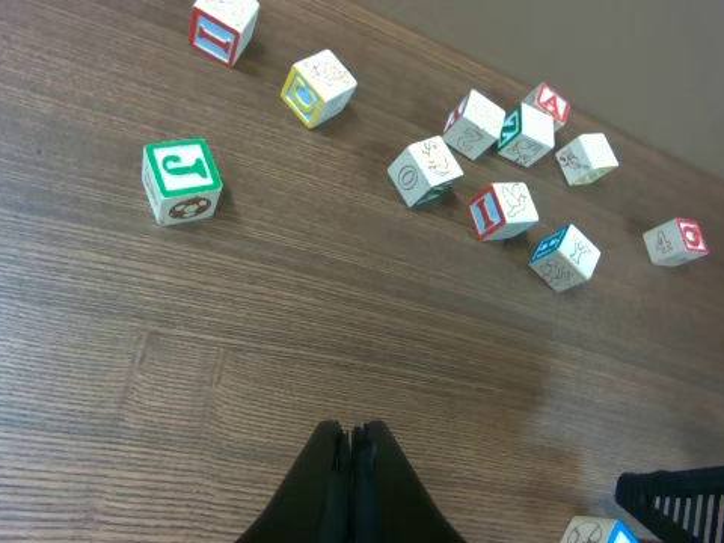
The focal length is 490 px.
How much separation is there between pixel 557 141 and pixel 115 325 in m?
0.365

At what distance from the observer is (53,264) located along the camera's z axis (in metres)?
0.221

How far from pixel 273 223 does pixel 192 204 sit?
0.165ft

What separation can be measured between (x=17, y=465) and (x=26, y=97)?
17.6cm

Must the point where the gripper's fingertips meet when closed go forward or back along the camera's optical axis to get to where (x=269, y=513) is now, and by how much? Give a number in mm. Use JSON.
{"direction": "back", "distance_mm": 34}

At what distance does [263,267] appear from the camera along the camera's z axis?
26.3 cm

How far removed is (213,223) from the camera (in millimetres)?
260

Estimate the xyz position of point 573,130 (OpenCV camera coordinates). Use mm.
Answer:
(187, -124, 431)

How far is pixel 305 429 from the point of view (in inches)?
9.50

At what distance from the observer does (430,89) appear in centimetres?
37.2

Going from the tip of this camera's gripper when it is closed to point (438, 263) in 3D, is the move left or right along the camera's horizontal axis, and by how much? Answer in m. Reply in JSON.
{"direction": "right", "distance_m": 0.050}

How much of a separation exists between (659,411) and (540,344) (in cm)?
11.1

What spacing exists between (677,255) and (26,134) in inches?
17.85

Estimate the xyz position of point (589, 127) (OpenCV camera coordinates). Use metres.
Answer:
(0.206, -0.131, 0.443)

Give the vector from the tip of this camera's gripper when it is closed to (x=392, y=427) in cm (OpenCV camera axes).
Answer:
(1.8, 4.9, 16.6)

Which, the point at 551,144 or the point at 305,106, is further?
the point at 551,144

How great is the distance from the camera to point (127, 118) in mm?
261

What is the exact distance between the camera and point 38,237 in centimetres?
22.2

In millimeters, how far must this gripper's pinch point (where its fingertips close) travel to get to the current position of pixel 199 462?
149

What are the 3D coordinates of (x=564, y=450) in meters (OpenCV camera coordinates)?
(0.125, 0.111, 0.302)

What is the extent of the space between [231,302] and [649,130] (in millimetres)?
427

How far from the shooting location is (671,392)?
36.2cm

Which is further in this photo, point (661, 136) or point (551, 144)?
point (661, 136)

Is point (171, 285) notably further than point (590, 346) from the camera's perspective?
No

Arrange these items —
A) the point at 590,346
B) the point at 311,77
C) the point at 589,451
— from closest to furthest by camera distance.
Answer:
the point at 311,77 → the point at 589,451 → the point at 590,346

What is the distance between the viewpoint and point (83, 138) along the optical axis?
0.248m

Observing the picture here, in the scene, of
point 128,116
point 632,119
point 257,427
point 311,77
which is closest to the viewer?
point 257,427
